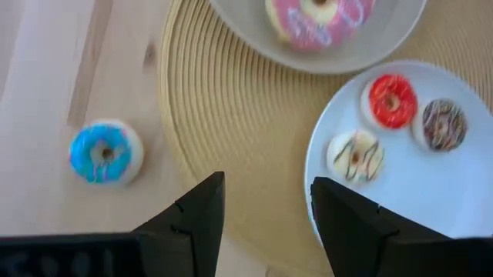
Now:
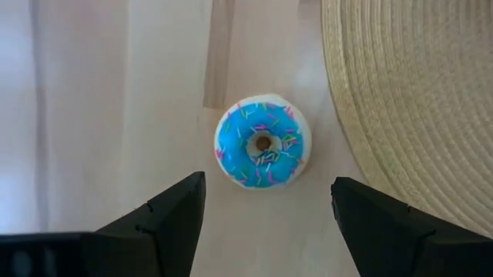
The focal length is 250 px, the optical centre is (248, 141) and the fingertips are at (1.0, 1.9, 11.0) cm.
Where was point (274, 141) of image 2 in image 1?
[112, 151]
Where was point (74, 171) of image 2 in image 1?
out of view
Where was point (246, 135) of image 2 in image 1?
[90, 146]
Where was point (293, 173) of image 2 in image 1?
[123, 173]
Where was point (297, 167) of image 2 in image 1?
[126, 169]
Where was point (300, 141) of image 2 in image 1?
[128, 153]
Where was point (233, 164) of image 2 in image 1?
[80, 166]
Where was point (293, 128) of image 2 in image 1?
[124, 143]
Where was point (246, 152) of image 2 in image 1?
[90, 158]
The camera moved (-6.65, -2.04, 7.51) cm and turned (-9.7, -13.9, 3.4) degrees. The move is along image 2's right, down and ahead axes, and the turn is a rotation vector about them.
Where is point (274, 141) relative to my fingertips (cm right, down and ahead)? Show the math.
In image 1: (112, 151)
Lens distortion: small
With the camera's turn undone = (112, 151) rotated by (9.7, 13.9, -3.4) degrees = (182, 115)
Parallax in x = 182 - 274 = -92 px
Pixels from centre = 182 - 248 = -66 px
Depth = (focal length * move right - pixels from centre * move ahead) / parallax = (250 * (-6.65) - (-66) * 7.51) / (-92) = (-1662.5 - (-495.66)) / (-92) = -1166.84 / (-92) = 12.7 cm
Right of the camera = (x - centre x) * depth / focal length = (274 - 248) * 12.7 / 250 = 1.3 cm
Down from the camera = (y - centre y) * depth / focal length = (141 - 141) * 12.7 / 250 = 0.0 cm
Offset = (right, down, depth) - fingertips = (1.3, 0.0, 12.7) - (1.0, 1.9, 11.0) = (0.3, -1.9, 1.7) cm
Between the fingers? no
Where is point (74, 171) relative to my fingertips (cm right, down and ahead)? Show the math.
In image 1: out of view, so can't triangulate
Estimated depth: about 14.4 cm
Right of the camera: about -10.2 cm
Down from the camera: about 1.8 cm
Offset = (right, down, depth) - fingertips = (-10.2, 1.8, 14.4) - (1.0, 1.9, 11.0) = (-11.2, -0.1, 3.4) cm
Between the fingers? no
